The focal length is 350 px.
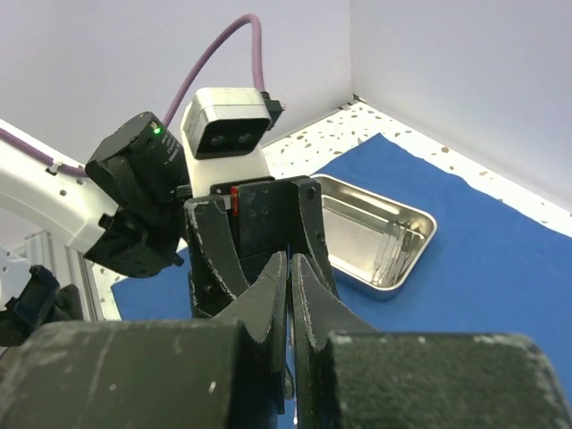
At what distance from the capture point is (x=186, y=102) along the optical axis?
707 millimetres

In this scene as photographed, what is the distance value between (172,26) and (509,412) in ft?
2.40

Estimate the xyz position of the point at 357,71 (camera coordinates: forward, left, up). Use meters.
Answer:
(0.879, -0.160, 0.372)

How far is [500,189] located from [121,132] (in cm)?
60.0

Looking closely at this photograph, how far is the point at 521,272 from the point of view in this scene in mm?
491

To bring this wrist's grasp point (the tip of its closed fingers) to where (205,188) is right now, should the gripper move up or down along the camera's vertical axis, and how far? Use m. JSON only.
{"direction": "up", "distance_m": 0.038}

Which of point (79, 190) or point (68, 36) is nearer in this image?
point (79, 190)

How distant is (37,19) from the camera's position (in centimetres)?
52.0

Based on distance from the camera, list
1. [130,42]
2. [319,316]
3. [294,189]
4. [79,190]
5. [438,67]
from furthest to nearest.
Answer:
[438,67]
[130,42]
[79,190]
[294,189]
[319,316]

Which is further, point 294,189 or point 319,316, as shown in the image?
point 294,189

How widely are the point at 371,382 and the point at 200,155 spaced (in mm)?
206

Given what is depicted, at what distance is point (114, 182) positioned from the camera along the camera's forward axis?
261mm

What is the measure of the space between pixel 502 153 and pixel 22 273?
0.77 m

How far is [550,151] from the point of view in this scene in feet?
1.83

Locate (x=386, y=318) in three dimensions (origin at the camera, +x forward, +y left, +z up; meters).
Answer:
(0.472, -0.126, -0.133)

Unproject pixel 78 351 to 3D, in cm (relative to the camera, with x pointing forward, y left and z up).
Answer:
(3.2, 2.0, -1.2)

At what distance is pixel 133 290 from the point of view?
0.57 meters

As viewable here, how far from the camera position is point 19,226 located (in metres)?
0.68

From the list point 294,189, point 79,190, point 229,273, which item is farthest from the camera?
point 79,190

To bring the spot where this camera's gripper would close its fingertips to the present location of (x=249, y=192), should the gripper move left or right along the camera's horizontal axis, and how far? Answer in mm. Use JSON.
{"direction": "left", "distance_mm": 26}

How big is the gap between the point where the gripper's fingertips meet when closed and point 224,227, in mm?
71

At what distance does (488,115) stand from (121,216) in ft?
2.04

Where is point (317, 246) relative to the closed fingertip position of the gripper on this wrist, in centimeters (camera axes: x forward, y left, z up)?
(9.1, -1.8, 0.0)

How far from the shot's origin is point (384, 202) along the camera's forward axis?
585 mm

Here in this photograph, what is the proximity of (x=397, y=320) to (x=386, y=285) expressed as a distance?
5.5cm

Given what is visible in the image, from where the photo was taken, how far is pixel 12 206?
28.1cm
